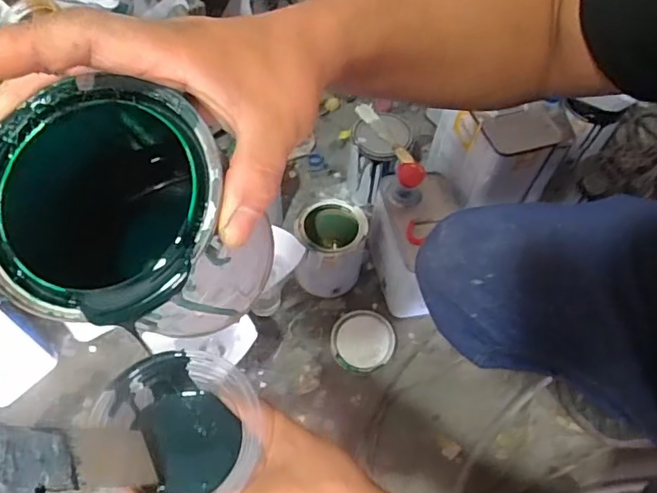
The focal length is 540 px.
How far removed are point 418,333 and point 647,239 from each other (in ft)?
1.327

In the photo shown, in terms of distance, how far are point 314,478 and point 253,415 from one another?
0.050m

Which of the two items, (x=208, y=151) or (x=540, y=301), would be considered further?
(x=540, y=301)

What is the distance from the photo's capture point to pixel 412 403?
31.40 inches

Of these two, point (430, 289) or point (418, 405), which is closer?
point (430, 289)

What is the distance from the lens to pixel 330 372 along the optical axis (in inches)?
31.79

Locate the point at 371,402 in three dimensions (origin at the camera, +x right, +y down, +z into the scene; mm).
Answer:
(63, 229, 790)

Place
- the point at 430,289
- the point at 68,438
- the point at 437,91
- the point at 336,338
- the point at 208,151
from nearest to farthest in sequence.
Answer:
the point at 208,151 → the point at 68,438 → the point at 437,91 → the point at 430,289 → the point at 336,338

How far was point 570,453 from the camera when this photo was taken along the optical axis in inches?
30.33

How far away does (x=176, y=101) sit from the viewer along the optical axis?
23.2 cm

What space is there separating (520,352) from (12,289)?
49.7 centimetres

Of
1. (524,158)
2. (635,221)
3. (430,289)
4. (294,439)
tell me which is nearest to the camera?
(294,439)

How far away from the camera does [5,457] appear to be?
23.6 cm

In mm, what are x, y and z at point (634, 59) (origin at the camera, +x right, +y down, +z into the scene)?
(182, -111, 322)

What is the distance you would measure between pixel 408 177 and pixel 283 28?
0.586 metres

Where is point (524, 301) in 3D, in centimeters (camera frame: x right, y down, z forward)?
(20.2, 5.7, 55.6)

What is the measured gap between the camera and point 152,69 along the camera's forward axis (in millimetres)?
216

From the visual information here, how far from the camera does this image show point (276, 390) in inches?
31.76

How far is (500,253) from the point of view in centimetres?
57.1

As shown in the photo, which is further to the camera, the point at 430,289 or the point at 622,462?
the point at 622,462

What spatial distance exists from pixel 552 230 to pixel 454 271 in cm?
10.9

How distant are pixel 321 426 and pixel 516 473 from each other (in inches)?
11.04

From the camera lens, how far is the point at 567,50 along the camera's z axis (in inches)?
13.91
